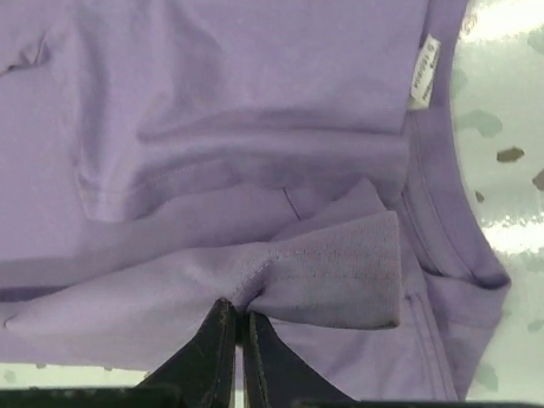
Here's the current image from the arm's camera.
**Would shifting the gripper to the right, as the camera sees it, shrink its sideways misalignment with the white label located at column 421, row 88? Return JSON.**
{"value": "yes"}

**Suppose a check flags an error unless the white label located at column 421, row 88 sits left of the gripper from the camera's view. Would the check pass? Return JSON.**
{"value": "no"}

